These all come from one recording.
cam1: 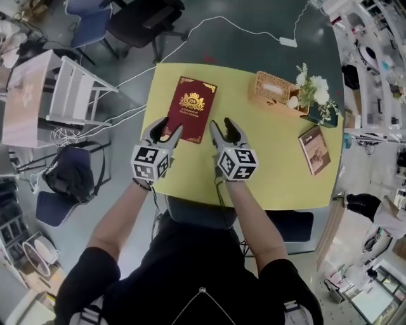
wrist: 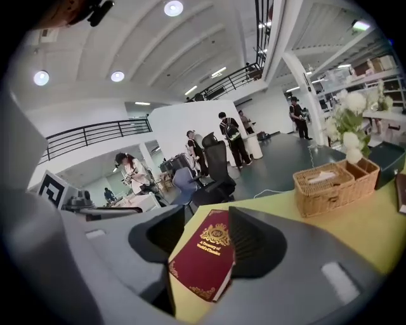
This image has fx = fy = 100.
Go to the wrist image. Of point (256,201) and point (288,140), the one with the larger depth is point (288,140).
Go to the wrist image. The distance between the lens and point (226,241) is 21cm.
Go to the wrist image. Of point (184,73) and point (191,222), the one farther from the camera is point (184,73).
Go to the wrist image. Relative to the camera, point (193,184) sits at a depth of 149cm.
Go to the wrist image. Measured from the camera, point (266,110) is 430cm away.
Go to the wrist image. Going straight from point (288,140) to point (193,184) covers 372cm.
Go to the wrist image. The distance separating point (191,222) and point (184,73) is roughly 761cm.
